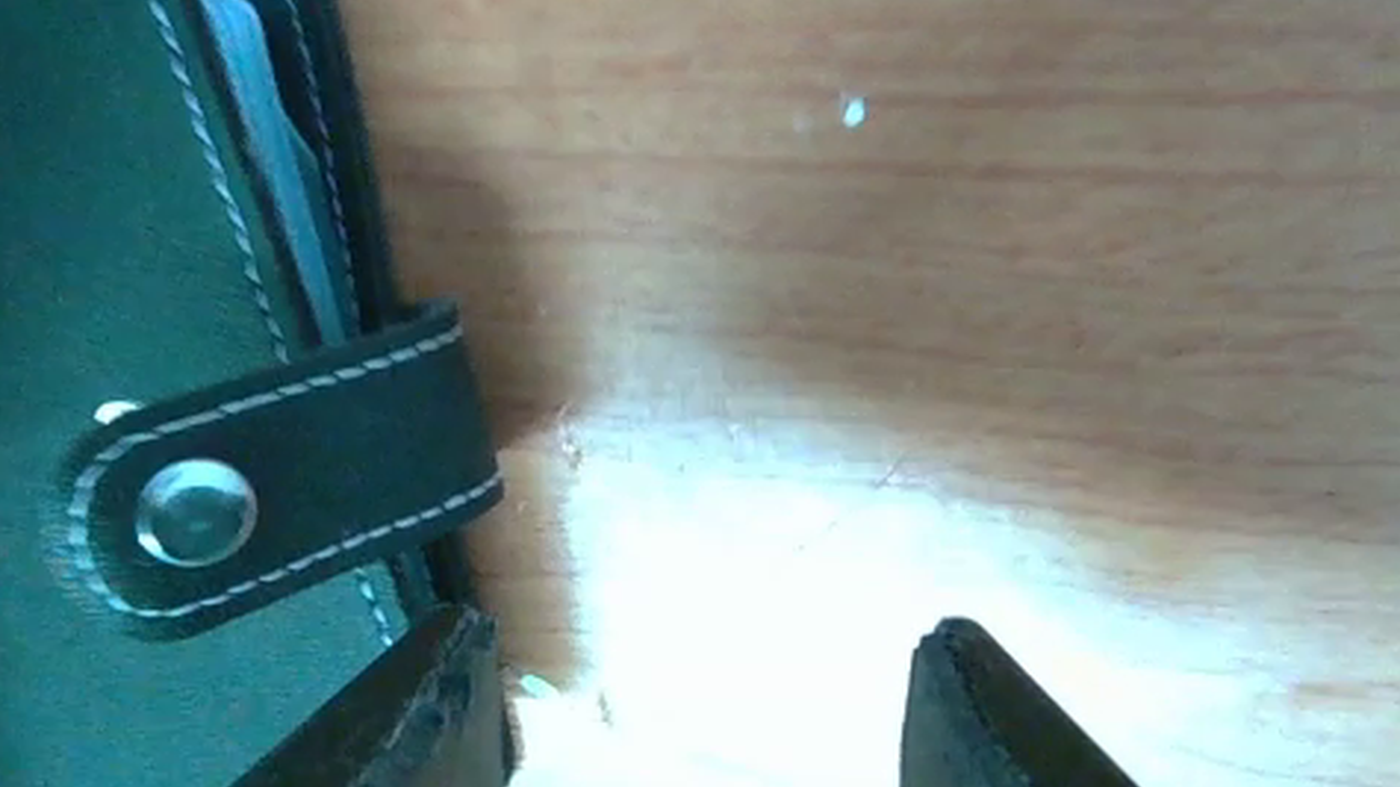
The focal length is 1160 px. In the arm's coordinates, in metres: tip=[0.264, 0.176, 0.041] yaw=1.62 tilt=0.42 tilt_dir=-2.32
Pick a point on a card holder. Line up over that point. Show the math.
Card holder: pixel (184, 458)
Going straight down, the gripper lands at: (807, 509)
Error right in the image ≈ -0.048 m
Error up in the image ≈ 0.014 m
Image right, in the arm's axes = (cos(yaw), sin(yaw)) = (cos(1.62), sin(1.62)) = (-0.049, 0.999)
Image up, in the arm's axes = (-sin(yaw), cos(yaw)) = (-0.999, -0.049)
Move = error right * image right + error up * image up = -0.048 * (-0.049, 0.999) + 0.014 * (-0.999, -0.049) = (-0.012, -0.049) m
Target = tip + move = (0.264, 0.176) + (-0.012, -0.049) = (0.252, 0.127) m
Length of the move = sqrt((-0.012)^2 + (-0.049)^2) = 0.050 m
Lined up to begin with (within 0.02 m)? 0.050 >= 0.02, so no
